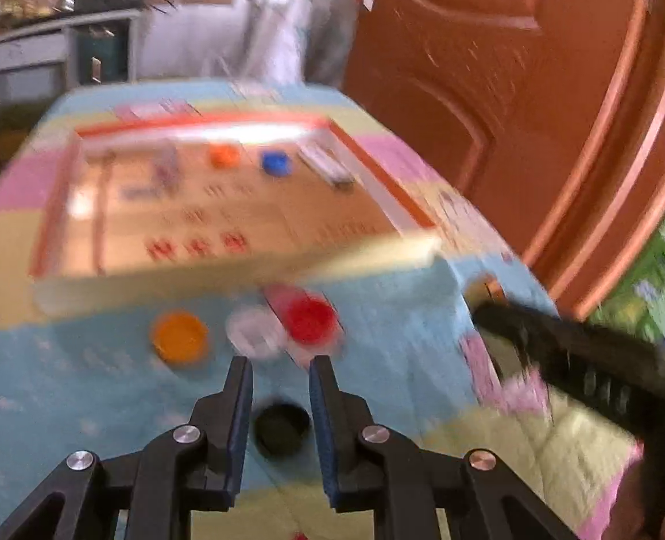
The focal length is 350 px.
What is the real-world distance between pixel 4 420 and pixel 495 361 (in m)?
0.268

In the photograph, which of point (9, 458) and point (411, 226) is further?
point (411, 226)

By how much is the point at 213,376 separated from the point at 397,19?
0.985m

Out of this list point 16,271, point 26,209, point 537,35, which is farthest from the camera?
point 537,35

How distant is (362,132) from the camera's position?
498 millimetres

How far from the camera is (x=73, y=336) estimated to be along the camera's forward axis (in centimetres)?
16.2

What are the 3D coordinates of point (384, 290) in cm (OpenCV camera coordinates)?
(3.8, 1.5, 25.8)

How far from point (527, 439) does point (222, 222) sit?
27.6 centimetres

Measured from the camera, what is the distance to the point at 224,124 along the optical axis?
0.356 metres

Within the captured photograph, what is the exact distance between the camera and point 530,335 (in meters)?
0.142

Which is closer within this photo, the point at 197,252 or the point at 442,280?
the point at 197,252

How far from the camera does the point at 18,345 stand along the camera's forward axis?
0.142 m

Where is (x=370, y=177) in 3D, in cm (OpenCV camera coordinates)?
(4.0, -9.5, 35.5)

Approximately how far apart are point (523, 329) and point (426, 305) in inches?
4.39

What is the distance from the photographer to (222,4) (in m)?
1.520

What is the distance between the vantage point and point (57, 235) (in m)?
0.200

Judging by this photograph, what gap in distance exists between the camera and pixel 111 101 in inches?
16.69
